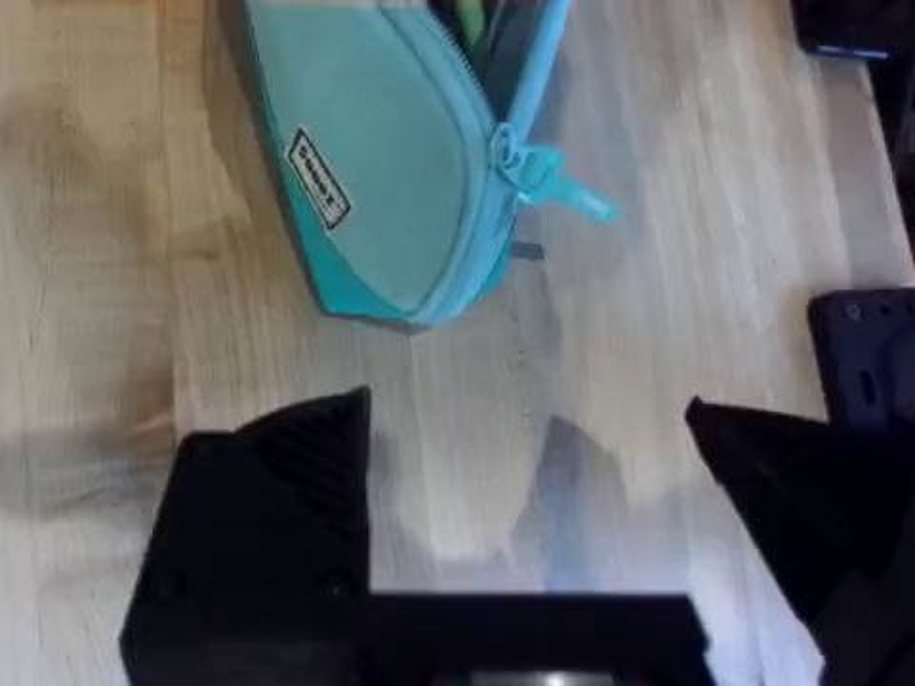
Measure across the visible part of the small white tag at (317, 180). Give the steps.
Real size ≈ 3.2 cm
Edge pixels: (293, 140), (341, 220)
Size in the image = sqrt((341 - 293)^2 + (220 - 140)^2) = 93 px
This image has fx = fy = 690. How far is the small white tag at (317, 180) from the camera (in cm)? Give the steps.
Distance from the camera = focal length * real size / size in the image = 690 * 3.2 / 93 = 23.7 cm
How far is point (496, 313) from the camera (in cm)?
29.1
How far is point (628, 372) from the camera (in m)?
0.302
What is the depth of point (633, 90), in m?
0.324
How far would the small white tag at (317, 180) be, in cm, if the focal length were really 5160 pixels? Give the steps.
Distance from the camera = focal length * real size / size in the image = 5160 * 3.2 / 93 = 177.5 cm
